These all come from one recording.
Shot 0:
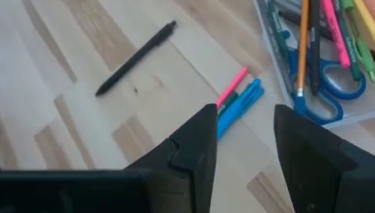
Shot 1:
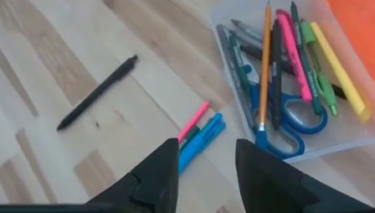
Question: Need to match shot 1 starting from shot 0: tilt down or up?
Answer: up

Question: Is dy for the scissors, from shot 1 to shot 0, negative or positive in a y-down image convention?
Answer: negative

